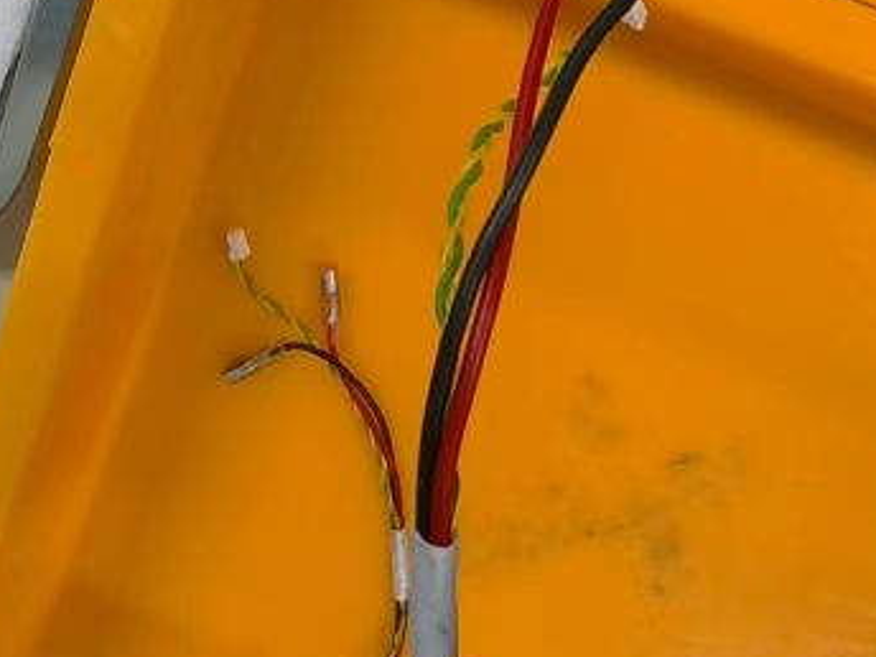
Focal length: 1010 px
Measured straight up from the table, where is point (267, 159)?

Approx. 0.0 in

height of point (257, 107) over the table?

Approx. 0.0 in

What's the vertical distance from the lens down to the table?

Approx. 10.6 in

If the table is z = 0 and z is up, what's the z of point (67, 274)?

Approx. 2.5 in

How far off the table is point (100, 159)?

Approx. 2.4 in

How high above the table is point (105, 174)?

Approx. 2.4 in

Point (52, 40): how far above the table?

Approx. 0.8 in

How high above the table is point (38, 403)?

Approx. 2.5 in

